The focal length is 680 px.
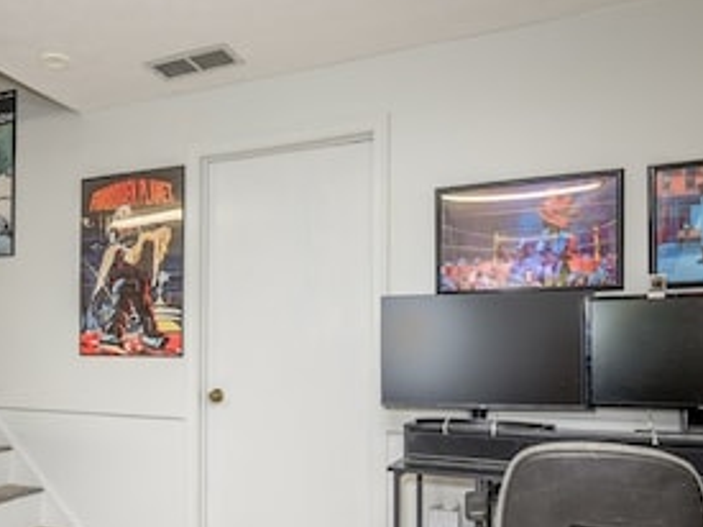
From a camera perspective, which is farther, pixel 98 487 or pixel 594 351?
pixel 98 487

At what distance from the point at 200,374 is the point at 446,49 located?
1.79 metres

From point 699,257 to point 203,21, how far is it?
199cm

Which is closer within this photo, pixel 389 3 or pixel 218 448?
pixel 389 3

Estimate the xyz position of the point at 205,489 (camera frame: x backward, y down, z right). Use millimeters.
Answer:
(-3227, 1128, -726)

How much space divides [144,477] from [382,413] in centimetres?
125

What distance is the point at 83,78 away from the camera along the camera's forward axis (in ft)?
10.1

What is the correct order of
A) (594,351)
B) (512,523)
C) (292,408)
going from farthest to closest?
(292,408), (594,351), (512,523)

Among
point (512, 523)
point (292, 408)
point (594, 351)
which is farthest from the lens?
point (292, 408)

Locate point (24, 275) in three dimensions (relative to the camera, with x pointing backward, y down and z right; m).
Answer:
(-3.48, 0.05, -1.80)

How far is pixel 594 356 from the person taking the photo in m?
2.64

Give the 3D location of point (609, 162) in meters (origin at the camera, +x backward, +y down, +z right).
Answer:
(-2.90, -0.35, 0.90)

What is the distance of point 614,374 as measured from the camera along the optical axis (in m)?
2.61

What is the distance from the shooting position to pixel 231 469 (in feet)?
10.6

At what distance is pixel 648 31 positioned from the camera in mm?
2934

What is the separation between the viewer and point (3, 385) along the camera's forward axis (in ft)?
11.4

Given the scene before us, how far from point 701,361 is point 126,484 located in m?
2.48

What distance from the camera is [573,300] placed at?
8.75ft

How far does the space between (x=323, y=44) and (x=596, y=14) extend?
1014 mm

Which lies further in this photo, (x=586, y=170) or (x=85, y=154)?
(x=85, y=154)

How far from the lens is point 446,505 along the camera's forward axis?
112 inches

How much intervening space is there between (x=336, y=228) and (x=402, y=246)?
330mm

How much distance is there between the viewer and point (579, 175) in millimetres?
2898
